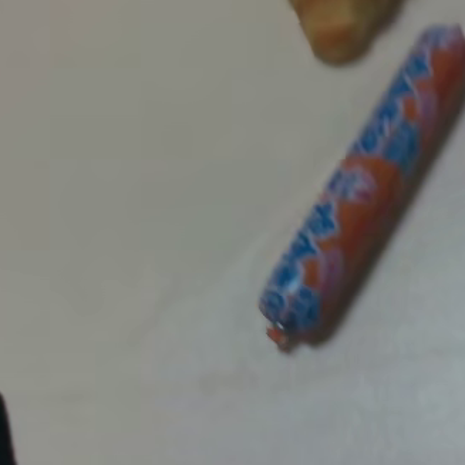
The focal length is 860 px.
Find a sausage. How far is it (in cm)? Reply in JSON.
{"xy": [330, 249], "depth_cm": 35.3}
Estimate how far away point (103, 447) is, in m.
0.344
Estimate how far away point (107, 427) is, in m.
0.347
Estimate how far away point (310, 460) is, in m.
0.345
